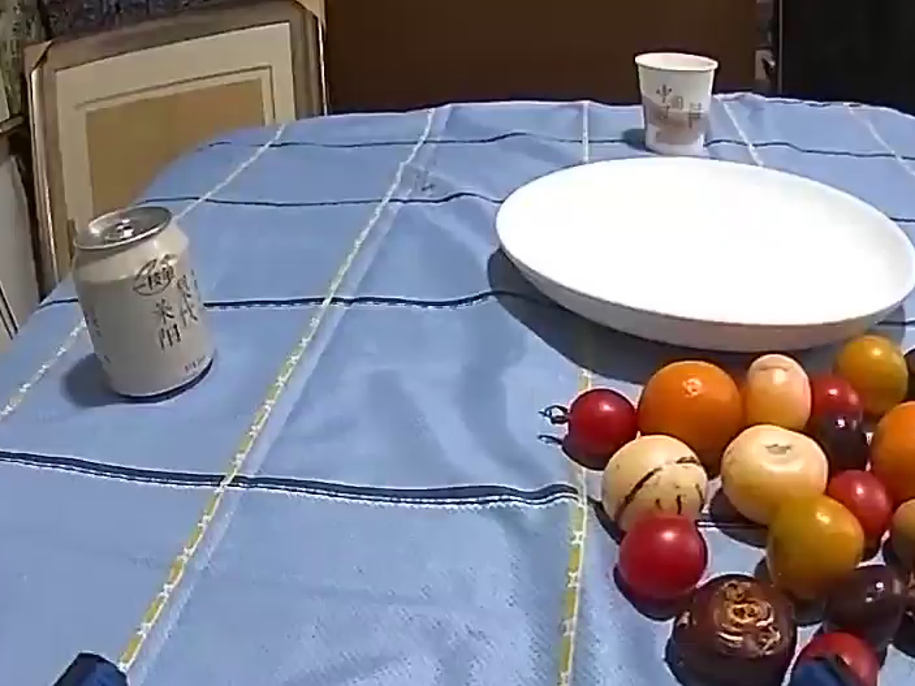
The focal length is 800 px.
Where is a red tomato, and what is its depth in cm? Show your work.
Position in the image: (660, 566)
Edge pixels: (617, 559), (707, 559)
Span in the image = 707 - 617 = 90 px
Physical span ~ 3.2 cm
Depth = focal length * physical span / span in the image = 800 * 3.2 / 90 = 28.4 cm
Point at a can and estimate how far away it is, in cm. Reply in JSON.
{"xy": [132, 260], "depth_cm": 36.5}
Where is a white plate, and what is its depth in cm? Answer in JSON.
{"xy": [711, 254], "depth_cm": 48.3}
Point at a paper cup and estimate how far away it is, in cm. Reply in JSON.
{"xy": [674, 78], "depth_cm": 61.5}
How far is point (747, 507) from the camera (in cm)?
29.4
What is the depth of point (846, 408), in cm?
32.4
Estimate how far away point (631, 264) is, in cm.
47.6
